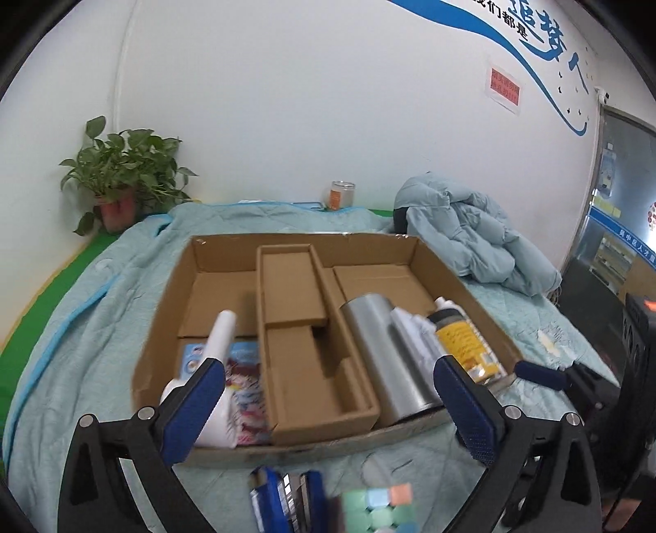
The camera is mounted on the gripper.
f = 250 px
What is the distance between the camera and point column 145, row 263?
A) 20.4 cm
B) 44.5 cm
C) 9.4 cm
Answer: B)
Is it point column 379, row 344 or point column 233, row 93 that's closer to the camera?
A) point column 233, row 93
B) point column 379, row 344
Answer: B)
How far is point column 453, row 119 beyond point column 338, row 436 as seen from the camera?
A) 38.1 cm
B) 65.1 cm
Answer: B)
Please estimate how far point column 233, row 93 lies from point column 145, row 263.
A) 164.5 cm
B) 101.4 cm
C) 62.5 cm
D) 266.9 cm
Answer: C)
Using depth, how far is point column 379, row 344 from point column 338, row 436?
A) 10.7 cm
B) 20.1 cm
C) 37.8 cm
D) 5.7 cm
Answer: A)
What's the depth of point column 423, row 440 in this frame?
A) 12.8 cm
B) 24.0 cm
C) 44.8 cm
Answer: B)
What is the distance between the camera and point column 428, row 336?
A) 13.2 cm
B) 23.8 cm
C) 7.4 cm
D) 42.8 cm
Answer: B)
